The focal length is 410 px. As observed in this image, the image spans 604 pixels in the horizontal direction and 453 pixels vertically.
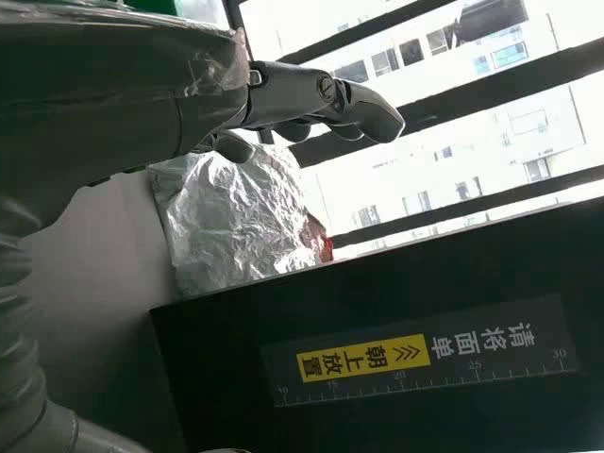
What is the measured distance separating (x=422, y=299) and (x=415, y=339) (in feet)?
0.091

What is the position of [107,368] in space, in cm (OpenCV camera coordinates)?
(-14.6, 10.7, 30.1)

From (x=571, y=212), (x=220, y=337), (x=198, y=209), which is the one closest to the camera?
(x=571, y=212)

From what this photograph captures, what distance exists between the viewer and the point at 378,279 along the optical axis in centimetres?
28.5

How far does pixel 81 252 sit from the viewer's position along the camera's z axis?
0.993 ft

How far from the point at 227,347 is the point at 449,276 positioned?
181mm

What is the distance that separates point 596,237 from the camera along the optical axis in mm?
238

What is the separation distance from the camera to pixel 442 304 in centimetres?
27.0

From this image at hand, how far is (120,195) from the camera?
1.178ft

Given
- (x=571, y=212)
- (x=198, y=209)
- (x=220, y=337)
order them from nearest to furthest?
(x=571, y=212)
(x=220, y=337)
(x=198, y=209)

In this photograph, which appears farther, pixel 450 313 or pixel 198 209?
pixel 198 209

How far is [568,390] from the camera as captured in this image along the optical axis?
9.69 inches

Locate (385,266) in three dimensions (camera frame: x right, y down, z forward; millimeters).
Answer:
(58, 28, 283)

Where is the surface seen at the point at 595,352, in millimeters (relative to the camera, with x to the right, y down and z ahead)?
(174, 75, 240)

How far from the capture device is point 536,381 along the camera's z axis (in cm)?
25.2

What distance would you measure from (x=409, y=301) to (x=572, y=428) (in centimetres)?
12.2

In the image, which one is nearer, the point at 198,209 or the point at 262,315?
the point at 262,315

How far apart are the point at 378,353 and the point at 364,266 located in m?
0.062

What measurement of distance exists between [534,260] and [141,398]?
30.8 cm

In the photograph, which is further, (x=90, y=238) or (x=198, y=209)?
(x=198, y=209)

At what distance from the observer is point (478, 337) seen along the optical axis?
0.263m

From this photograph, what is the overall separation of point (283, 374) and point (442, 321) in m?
0.126

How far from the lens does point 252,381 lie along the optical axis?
321mm
